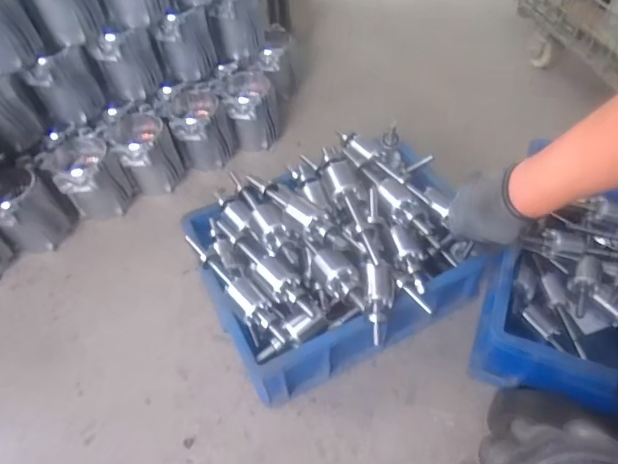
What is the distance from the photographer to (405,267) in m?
0.632

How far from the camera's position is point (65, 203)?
0.881 metres

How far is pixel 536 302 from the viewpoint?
0.712 m

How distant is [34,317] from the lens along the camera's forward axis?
2.534 ft

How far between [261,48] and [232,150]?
0.241m

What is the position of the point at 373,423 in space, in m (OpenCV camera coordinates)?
(0.092, 0.273, 0.657)

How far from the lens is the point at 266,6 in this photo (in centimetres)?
107.6

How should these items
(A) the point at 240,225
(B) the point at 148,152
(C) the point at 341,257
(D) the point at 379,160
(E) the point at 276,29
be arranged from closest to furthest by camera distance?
(C) the point at 341,257, (A) the point at 240,225, (D) the point at 379,160, (B) the point at 148,152, (E) the point at 276,29

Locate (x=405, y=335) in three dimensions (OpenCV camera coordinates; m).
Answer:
(0.150, 0.161, 0.717)

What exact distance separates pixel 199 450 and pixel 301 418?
0.484ft

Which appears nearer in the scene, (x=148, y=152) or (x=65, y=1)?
(x=65, y=1)

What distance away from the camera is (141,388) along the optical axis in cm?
70.0

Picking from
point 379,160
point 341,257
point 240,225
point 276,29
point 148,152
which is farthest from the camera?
point 276,29

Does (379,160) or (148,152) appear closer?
(379,160)

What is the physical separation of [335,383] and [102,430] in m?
0.345

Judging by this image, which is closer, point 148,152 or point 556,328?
point 556,328

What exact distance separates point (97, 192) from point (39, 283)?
19.0cm

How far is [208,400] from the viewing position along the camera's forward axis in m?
0.681

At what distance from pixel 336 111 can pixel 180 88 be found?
0.378 meters

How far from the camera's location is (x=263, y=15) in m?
1.079

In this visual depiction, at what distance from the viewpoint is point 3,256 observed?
81.8 centimetres

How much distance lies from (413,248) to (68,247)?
638mm

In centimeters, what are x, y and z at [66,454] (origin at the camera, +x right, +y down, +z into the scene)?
(-34.2, 31.4, 64.9)
